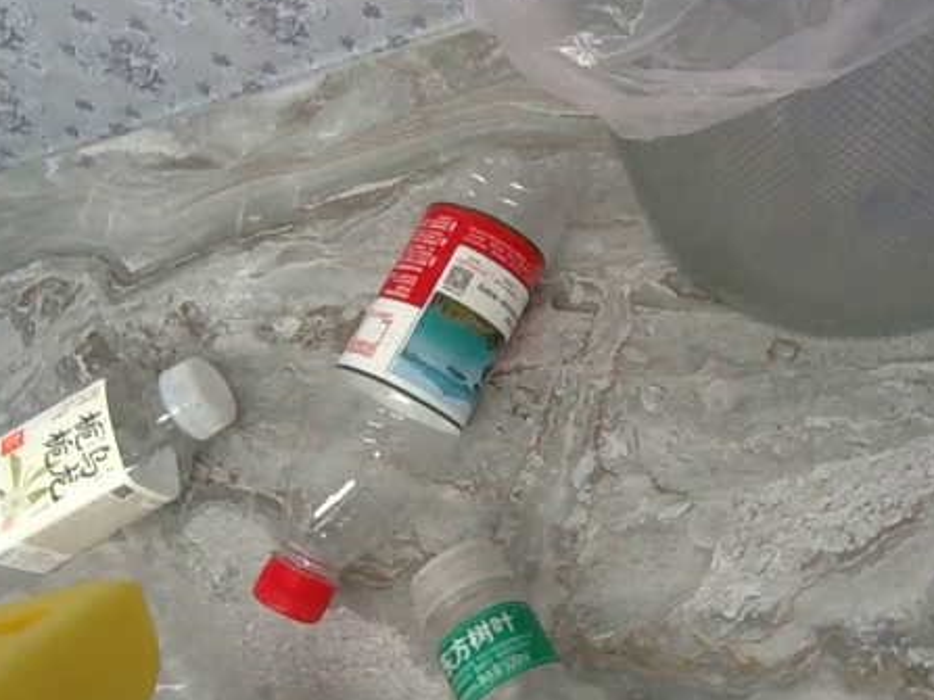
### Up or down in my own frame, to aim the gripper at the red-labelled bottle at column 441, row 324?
down

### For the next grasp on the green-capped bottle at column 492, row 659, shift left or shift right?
left

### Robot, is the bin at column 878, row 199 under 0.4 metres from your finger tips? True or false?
true

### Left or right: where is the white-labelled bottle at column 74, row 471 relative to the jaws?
left

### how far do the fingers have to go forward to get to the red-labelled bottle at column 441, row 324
0.250 metres

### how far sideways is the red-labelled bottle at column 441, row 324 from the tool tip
left 0.046 metres

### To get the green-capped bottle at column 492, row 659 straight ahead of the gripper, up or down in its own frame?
down

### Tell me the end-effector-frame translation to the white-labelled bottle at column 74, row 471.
left 0.227 metres / down 0.166 metres / forward 0.249 metres

